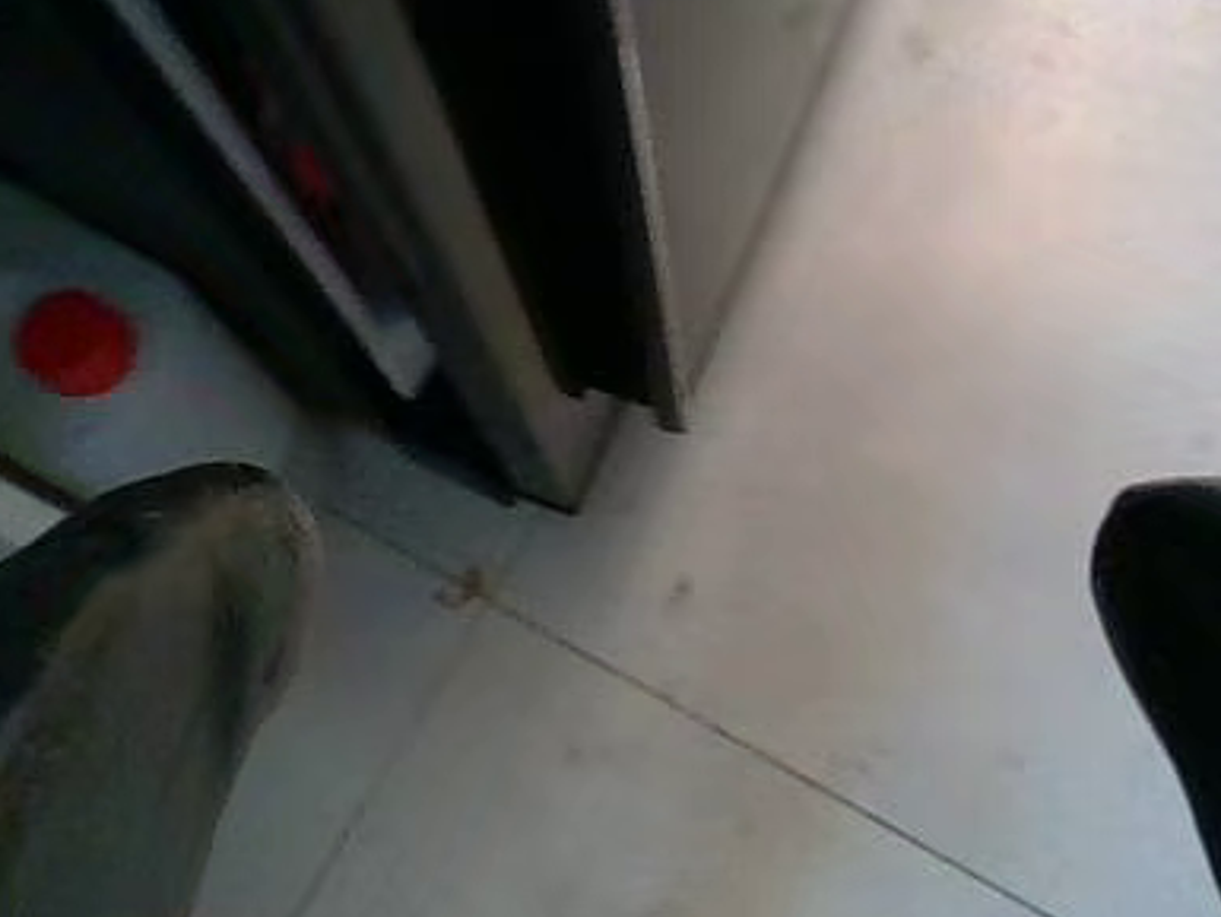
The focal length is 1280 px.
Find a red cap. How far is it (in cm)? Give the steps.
Location: (49, 353)
Edges: (27, 313), (128, 374)
Apparent size = sqrt((128 - 27)**2 + (374 - 313)**2) = 118 px
Real size ~ 4.5 cm
Distance = focal length * real size / apparent size = 1280 * 4.5 / 118 = 48.8 cm
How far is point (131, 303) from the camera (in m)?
0.517
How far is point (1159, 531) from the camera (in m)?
0.096
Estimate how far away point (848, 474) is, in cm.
67.0
